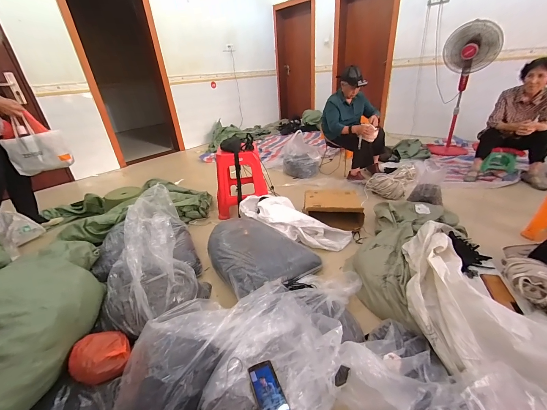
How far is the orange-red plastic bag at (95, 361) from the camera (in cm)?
85.6
